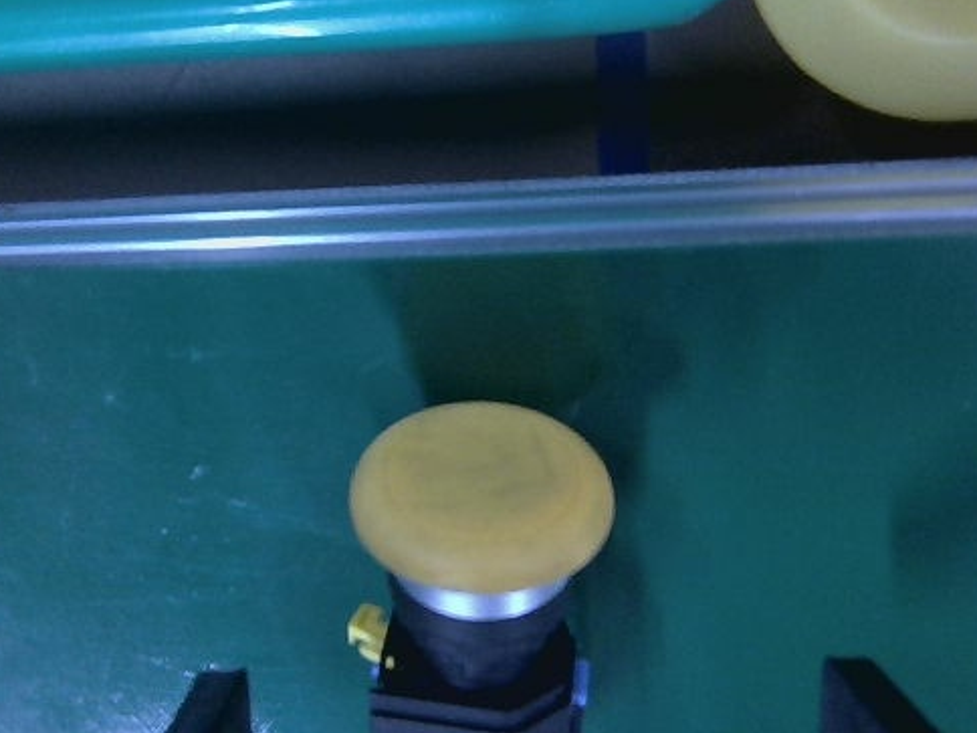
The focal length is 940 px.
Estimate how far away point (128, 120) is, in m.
0.211
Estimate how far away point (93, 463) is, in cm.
17.3
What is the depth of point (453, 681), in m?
0.138
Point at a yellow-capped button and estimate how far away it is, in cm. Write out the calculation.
Location: (481, 497)
Opposite edges: (352, 497), (612, 497)
Span in pixels = 612 - 352 = 260 px
Real span ~ 3.8 cm
Depth = focal length * real span / span in pixels = 940 * 3.8 / 260 = 13.7 cm
